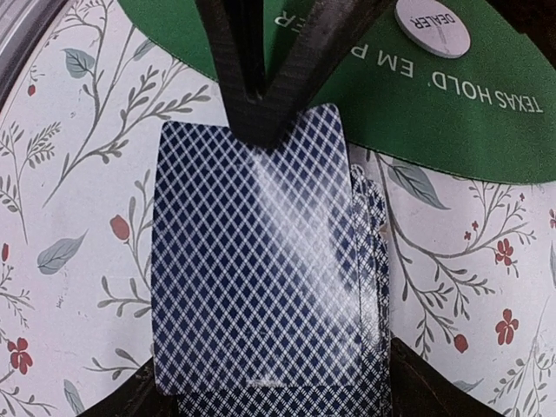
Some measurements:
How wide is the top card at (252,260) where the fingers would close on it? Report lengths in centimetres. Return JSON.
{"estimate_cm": 5.6}
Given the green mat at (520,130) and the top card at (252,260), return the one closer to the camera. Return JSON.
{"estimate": "top card"}
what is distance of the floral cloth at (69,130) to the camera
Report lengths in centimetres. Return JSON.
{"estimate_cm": 11.0}
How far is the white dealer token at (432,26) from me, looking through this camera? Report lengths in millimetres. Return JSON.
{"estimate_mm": 126}
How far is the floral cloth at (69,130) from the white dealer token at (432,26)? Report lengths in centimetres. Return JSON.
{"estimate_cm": 19.1}
